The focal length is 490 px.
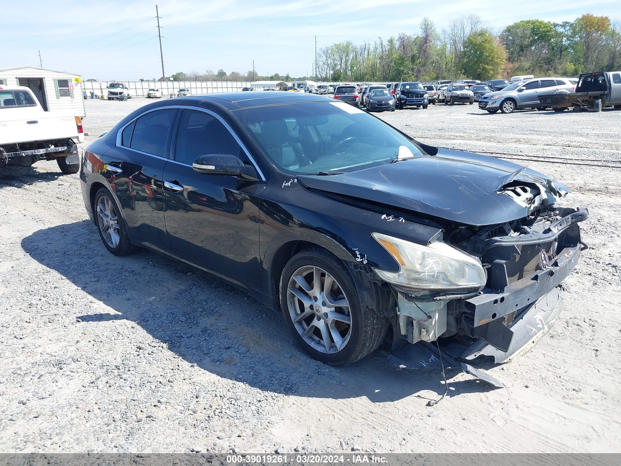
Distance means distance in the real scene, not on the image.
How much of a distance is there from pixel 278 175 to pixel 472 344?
1.85 meters

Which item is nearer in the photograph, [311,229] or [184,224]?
[311,229]

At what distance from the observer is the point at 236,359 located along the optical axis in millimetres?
3648

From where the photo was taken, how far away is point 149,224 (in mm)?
4984

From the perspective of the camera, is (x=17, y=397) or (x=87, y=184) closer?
(x=17, y=397)

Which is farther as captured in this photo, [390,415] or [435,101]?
[435,101]

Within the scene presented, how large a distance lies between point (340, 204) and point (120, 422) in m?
1.96

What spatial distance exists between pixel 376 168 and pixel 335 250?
959mm

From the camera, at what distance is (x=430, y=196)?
322 cm

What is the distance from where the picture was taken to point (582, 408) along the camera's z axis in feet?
9.71

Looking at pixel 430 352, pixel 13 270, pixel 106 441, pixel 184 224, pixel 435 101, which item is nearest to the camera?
pixel 106 441

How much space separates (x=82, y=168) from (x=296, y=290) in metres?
3.97

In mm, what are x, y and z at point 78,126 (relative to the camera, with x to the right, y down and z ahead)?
(-5296, -2438, 11062)

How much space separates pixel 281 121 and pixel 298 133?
201 mm

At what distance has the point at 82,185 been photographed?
617cm

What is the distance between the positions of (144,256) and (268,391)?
323cm

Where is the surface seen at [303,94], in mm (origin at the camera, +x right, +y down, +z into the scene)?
(-68, -1423, 5004)

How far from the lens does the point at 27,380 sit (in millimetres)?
3467

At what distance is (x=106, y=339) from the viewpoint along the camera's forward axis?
13.1ft

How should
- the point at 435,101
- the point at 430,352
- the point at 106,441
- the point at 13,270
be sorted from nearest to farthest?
the point at 106,441
the point at 430,352
the point at 13,270
the point at 435,101

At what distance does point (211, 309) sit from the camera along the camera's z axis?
4.46 meters

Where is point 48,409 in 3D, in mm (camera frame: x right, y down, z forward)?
(-1701, 1144, 3145)

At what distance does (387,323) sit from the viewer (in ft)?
10.7
